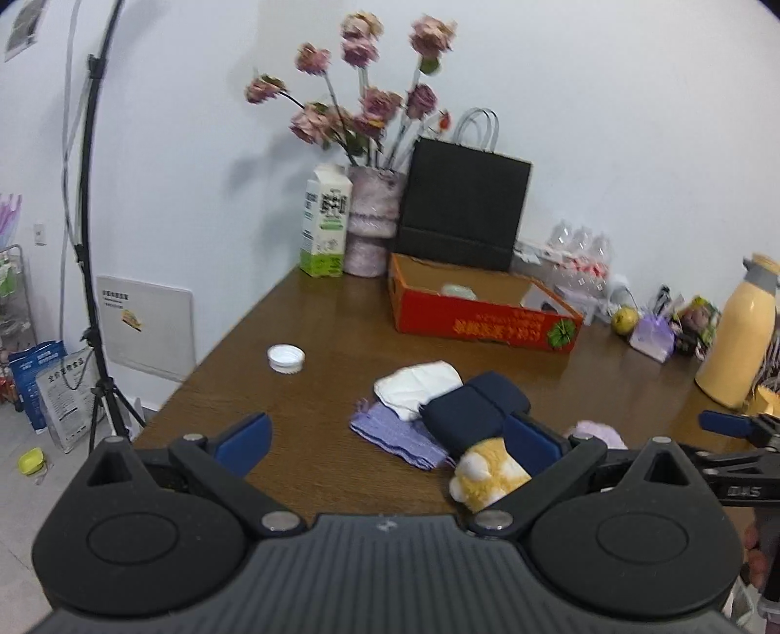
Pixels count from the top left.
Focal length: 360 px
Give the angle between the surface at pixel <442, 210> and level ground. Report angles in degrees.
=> Roughly 87°.
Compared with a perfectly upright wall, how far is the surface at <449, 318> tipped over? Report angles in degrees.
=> Roughly 3°.
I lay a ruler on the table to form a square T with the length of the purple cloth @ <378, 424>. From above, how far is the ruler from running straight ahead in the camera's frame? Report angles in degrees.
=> Roughly 31°.
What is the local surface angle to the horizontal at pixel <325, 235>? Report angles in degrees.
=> Roughly 89°.
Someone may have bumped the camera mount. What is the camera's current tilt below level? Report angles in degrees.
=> Roughly 22°.
